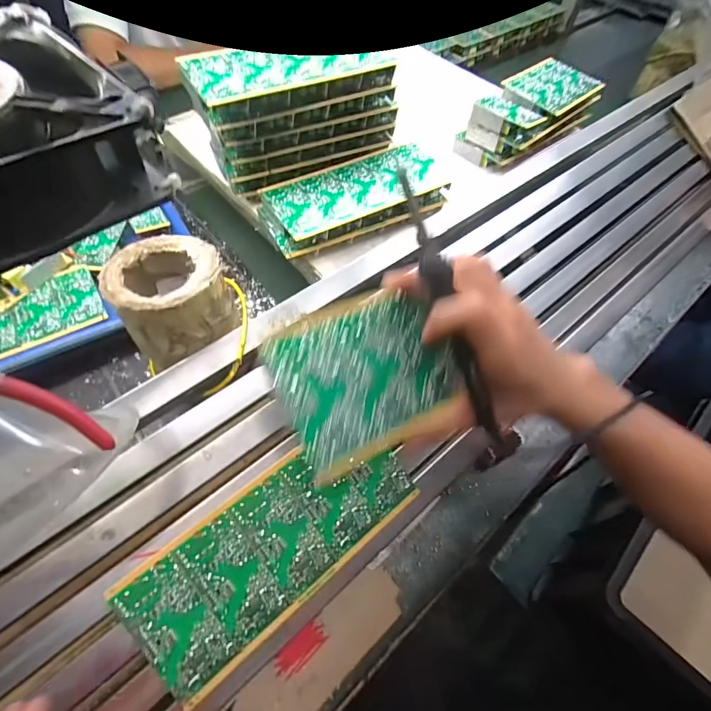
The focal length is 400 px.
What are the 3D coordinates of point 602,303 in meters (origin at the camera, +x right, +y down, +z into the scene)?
(0.298, -0.063, 0.478)

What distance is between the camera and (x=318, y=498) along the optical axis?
0.31 m

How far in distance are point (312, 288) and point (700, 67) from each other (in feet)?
2.58

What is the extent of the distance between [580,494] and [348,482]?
2.006ft

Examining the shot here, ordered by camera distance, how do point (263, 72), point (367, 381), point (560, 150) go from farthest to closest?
1. point (560, 150)
2. point (263, 72)
3. point (367, 381)

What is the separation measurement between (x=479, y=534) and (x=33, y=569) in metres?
0.36

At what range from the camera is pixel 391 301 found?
0.922 ft

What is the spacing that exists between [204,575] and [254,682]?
0.12 metres

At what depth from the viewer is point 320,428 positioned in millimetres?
244

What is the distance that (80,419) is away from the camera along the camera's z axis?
0.676 ft

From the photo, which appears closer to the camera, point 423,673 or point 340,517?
point 340,517

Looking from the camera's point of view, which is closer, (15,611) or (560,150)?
(15,611)

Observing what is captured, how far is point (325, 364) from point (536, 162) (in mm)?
461

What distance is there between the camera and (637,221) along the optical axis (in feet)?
1.77

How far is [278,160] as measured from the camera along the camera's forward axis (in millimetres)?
470

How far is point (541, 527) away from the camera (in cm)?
72.5

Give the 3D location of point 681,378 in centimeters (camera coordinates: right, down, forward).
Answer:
(68.9, 4.8, 83.5)

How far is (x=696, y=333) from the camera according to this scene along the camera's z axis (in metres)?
0.79

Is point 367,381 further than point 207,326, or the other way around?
point 207,326

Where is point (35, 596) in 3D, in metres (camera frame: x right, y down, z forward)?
(-0.220, 0.166, 0.272)

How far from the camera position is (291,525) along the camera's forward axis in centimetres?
30.4

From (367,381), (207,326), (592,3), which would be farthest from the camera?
(592,3)

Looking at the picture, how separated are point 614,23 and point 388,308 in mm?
1465
